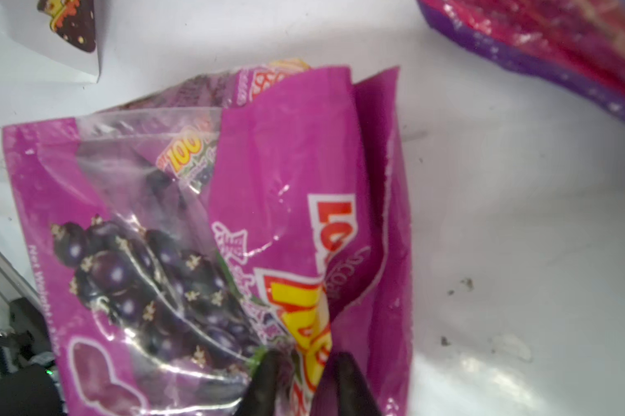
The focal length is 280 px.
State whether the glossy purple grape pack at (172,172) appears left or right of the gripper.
Left, judging by the image.
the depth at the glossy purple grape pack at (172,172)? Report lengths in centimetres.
I'd say 8.7 centimetres.
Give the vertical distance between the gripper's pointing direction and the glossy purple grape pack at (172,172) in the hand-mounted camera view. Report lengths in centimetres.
Move 5.8 centimetres up.
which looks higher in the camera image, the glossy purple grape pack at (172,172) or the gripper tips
In the camera image, the glossy purple grape pack at (172,172) appears higher than the gripper tips.
